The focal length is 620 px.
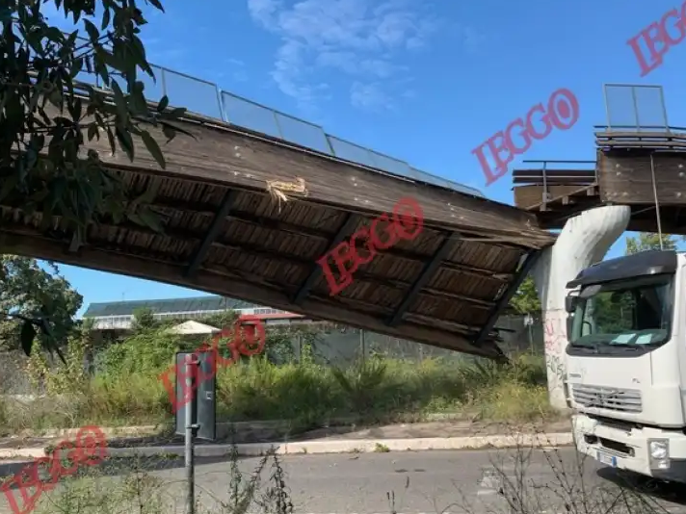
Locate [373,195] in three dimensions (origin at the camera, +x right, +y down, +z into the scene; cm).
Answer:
(52, -105, 1056)

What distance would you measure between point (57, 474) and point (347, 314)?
697 centimetres

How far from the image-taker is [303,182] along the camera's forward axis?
984 centimetres

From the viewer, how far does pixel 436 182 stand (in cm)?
1135

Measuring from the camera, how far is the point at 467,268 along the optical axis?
1220cm

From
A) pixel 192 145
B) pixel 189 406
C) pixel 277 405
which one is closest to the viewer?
pixel 189 406

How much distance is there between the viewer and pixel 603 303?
712 centimetres

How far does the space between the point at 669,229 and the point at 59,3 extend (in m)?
12.9

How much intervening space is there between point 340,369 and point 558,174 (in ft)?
22.5

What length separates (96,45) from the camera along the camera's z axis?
7.74 feet

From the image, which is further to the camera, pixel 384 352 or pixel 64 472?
pixel 384 352

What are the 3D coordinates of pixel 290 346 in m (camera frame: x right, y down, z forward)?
(-1.51, 2.59, 17.82)

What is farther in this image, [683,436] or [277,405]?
[277,405]

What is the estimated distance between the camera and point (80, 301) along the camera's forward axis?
33.0m

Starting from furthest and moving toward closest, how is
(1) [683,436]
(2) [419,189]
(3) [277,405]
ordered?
(3) [277,405]
(2) [419,189]
(1) [683,436]

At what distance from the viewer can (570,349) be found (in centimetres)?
746

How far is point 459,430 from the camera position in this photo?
11.3 metres

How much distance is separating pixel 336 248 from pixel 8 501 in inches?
252

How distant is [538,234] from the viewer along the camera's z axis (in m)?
11.6

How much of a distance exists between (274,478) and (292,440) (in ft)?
24.3

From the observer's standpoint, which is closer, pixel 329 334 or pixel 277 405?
pixel 277 405

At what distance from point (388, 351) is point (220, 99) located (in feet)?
32.7

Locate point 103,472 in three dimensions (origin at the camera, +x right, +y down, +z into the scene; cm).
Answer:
(-220, 198, 573)
